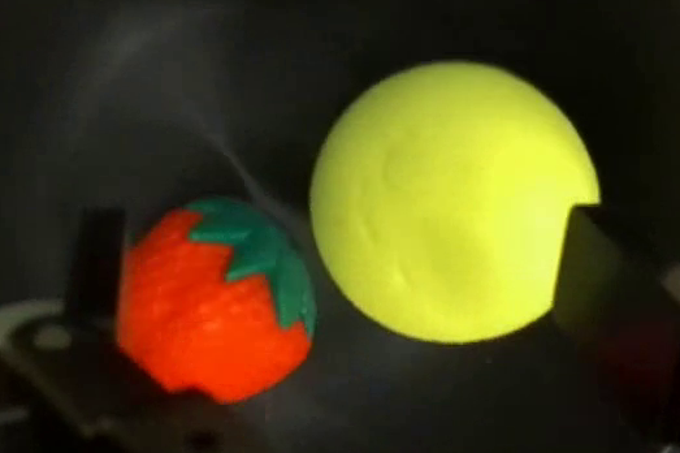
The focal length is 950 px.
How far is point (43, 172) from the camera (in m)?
0.212
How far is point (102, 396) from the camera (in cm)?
10.3
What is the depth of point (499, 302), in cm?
19.0
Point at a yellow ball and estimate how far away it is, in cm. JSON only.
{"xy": [454, 173], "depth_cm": 18.6}
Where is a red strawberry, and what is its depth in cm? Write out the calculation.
Position in the image: (217, 284)
Endpoints: (147, 234), (287, 374)
Size in pixels = √((287 - 147)² + (374 - 234)²) = 198 px
Actual size ≈ 4.4 cm
Distance = focal length · actual size / size in pixels = 950 · 4.4 / 198 = 21.1 cm
